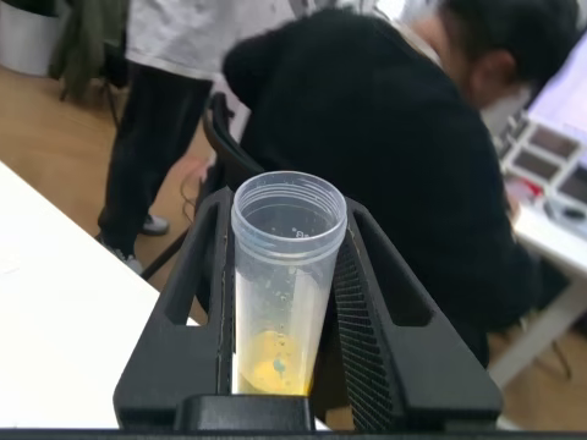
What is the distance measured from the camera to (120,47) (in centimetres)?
241.0

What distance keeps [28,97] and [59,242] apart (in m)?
2.396

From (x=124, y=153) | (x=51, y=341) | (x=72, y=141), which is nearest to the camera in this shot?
(x=51, y=341)

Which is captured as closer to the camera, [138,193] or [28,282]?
[28,282]

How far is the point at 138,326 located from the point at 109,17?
8.368 feet

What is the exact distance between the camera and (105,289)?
41.2 centimetres

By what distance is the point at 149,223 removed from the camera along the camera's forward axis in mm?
1694

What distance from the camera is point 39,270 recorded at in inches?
15.56

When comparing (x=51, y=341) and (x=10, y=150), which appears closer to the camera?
(x=51, y=341)

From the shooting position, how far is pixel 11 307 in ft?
1.133

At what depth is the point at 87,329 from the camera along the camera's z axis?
0.363m

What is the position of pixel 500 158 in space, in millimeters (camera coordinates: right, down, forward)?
(806, -241, 1645)

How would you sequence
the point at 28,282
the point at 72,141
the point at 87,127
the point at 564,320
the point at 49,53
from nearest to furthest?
the point at 28,282 < the point at 564,320 < the point at 72,141 < the point at 87,127 < the point at 49,53

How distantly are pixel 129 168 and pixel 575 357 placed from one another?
8.131ft

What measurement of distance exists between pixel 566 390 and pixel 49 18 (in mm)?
3568

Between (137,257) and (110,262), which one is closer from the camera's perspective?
(110,262)

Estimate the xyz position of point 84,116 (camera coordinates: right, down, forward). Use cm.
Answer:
(-129.9, -64.5, 234.9)

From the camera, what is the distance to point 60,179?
1.727 m

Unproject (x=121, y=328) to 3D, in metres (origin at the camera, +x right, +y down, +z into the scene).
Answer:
(-0.172, 0.109, 0.380)

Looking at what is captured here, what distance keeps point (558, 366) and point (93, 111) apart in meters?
3.010

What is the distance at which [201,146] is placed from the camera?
2743 millimetres

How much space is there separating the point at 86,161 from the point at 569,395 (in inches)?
101.75

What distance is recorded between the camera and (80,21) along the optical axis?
2.189 metres
